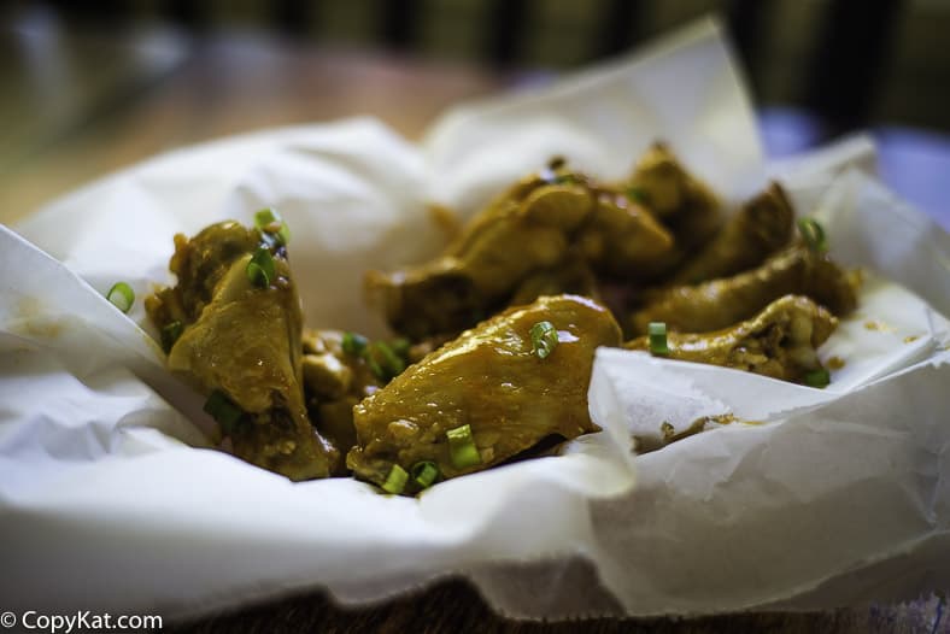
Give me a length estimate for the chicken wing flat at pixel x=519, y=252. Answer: about 88 mm
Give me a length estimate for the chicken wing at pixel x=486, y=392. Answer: about 80 mm
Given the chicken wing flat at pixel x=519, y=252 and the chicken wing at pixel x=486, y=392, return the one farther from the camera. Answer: the chicken wing flat
